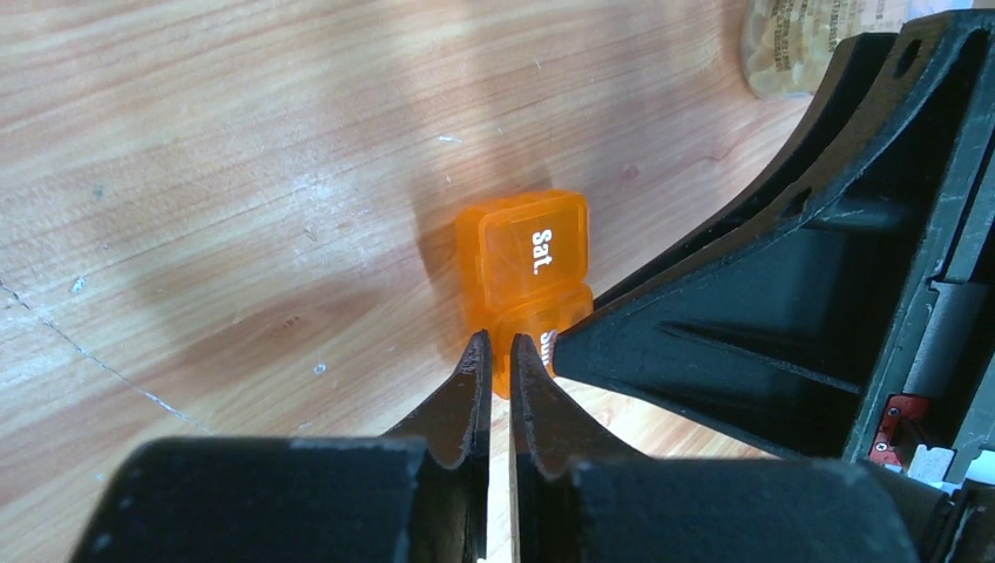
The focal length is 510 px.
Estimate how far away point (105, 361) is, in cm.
11.1
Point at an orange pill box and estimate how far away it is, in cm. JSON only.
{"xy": [523, 231], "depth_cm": 14.3}
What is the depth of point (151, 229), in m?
0.111
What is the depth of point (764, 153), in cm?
25.1
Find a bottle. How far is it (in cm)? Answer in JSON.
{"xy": [796, 29], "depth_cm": 20.4}
